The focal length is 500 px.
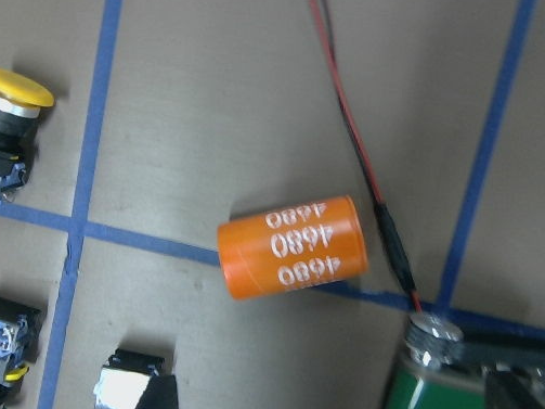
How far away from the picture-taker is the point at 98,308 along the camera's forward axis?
1.037ft

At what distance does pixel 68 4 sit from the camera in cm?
28.7

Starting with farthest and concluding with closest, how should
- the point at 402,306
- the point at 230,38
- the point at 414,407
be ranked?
the point at 402,306 → the point at 230,38 → the point at 414,407

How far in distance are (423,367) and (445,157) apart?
12.1 centimetres

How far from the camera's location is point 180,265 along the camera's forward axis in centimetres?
31.0

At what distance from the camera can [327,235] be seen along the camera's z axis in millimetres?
262

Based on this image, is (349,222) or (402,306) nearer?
(349,222)

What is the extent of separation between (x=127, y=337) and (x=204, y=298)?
0.055 m

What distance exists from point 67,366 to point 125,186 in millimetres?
123

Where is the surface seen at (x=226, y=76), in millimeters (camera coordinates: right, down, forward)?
(-26, -74, 291)

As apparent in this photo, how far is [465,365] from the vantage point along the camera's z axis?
0.271 m

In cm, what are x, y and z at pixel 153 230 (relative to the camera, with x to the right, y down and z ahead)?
(-7.2, 1.6, 30.7)

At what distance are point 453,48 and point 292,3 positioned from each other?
9.6 centimetres

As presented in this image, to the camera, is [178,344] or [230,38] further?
[178,344]

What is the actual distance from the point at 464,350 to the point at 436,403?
3.4 centimetres

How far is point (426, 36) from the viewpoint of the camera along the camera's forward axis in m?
0.285

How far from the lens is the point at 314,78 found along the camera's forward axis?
290mm

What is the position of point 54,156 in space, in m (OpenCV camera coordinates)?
(-0.129, -0.028, 0.302)

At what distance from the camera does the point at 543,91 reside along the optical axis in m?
0.289

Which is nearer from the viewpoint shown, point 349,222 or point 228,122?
point 349,222

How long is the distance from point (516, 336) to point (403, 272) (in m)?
0.078

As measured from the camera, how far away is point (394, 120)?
0.962ft

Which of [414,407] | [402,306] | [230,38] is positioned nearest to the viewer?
[414,407]
